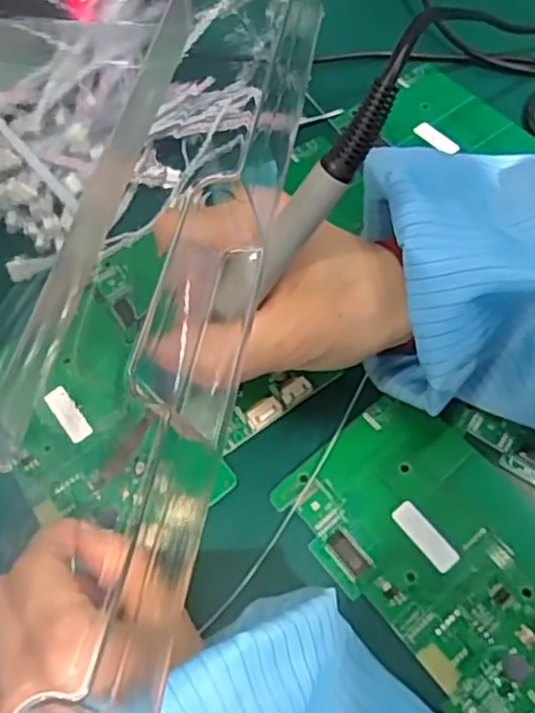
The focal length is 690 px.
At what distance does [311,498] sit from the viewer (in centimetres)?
30.8

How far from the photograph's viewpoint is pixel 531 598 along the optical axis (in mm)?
283

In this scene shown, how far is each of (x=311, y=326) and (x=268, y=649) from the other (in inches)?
4.02

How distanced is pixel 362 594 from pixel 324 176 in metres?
0.171

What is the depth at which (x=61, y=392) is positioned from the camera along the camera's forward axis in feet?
1.093

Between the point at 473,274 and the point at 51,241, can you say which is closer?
the point at 473,274

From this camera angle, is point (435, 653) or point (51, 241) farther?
point (51, 241)

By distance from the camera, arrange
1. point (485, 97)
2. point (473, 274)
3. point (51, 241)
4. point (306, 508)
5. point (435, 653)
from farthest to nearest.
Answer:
point (485, 97) > point (51, 241) > point (306, 508) > point (435, 653) > point (473, 274)

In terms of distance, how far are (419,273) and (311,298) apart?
40mm

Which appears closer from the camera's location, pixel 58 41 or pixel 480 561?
pixel 480 561

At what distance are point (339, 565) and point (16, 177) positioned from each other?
267 millimetres

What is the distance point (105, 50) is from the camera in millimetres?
391

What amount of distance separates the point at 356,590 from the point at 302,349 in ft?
0.354

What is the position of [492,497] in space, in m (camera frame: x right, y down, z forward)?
(0.095, 0.058, 0.304)

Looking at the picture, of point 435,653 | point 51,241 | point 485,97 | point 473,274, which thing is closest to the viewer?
point 473,274

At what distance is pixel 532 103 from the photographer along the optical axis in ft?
1.374

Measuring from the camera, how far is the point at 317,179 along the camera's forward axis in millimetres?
211

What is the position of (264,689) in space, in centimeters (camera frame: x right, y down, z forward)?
(-0.1, 9.8, 22.1)

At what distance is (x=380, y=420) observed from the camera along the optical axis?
1.056 feet

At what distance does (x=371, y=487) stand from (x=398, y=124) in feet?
0.749

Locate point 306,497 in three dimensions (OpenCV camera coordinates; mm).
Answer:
(17, 59, 308)

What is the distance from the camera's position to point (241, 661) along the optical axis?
218 millimetres

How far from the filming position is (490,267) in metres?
0.241
